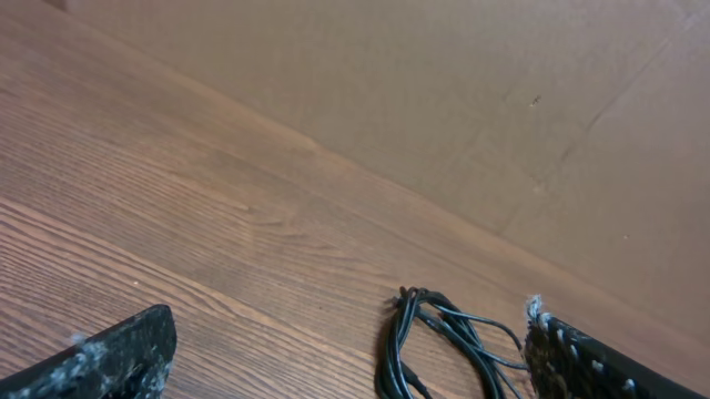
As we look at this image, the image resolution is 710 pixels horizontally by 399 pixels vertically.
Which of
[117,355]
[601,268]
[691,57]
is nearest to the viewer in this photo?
[117,355]

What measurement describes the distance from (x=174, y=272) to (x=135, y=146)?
175 mm

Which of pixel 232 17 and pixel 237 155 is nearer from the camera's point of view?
pixel 237 155

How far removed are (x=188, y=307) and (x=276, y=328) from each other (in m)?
0.07

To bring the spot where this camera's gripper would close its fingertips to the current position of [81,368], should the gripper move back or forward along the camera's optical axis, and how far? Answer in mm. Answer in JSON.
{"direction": "back", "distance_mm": 31}

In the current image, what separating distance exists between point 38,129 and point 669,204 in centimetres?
88.1

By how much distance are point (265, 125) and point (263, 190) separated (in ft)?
0.60

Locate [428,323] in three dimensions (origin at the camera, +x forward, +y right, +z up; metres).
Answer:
(0.371, 0.075, -0.127)

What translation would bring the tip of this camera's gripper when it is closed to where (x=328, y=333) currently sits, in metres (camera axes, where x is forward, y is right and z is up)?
(0.211, -0.022, -0.080)

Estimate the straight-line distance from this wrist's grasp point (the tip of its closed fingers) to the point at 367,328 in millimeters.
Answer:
252

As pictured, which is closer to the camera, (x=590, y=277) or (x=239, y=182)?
(x=239, y=182)

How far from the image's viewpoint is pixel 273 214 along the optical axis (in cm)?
40.2

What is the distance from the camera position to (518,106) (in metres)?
0.56

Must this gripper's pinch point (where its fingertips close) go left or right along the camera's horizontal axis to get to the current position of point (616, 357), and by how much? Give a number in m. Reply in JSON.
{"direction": "right", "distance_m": 0.051}

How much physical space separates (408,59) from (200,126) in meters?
0.31

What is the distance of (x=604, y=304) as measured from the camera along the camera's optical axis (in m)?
0.63

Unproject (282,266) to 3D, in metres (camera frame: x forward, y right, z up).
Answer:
(0.344, -0.070, -0.063)

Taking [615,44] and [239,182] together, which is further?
[615,44]

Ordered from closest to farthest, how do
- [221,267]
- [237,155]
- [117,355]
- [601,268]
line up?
1. [117,355]
2. [221,267]
3. [237,155]
4. [601,268]

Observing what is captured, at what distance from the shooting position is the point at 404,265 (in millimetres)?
441

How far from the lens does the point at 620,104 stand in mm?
542

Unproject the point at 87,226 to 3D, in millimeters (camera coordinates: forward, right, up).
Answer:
(278, -210, -21)

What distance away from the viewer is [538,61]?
20.67 inches

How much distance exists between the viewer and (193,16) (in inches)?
21.05

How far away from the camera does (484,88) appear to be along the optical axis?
1.800 ft

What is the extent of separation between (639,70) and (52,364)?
2.254ft

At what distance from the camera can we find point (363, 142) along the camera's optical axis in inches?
23.78
